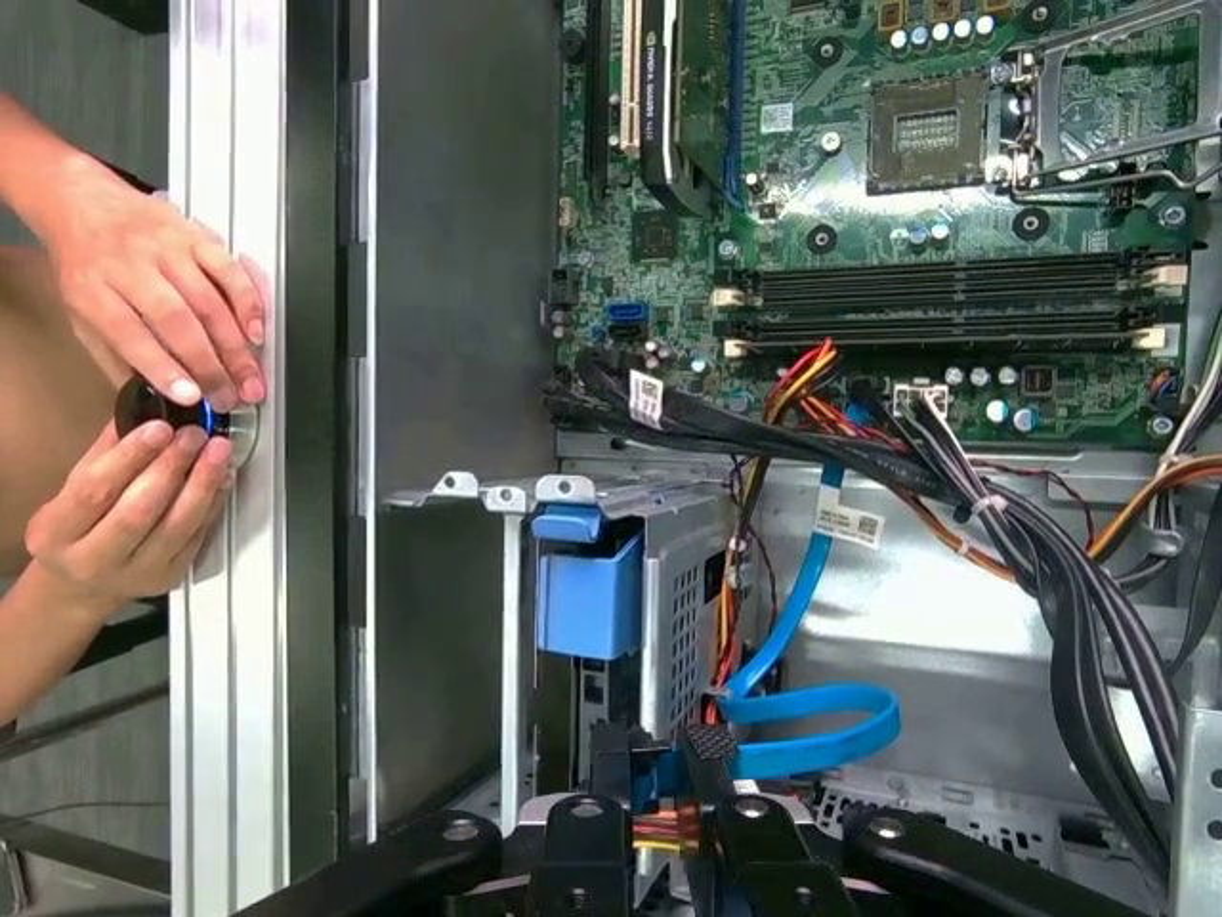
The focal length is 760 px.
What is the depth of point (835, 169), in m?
0.302
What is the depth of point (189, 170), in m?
0.472
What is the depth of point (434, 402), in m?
0.251
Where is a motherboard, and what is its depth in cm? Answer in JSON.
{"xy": [940, 186], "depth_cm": 28.6}
